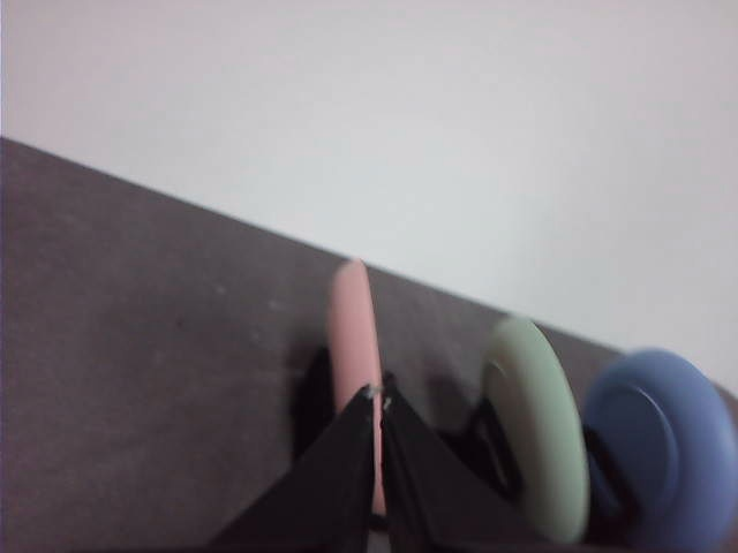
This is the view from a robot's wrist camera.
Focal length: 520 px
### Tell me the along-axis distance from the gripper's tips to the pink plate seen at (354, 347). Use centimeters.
19.1cm

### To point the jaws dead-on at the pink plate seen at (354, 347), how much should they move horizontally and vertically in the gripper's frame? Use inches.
Left by 0.6in / down by 3.5in

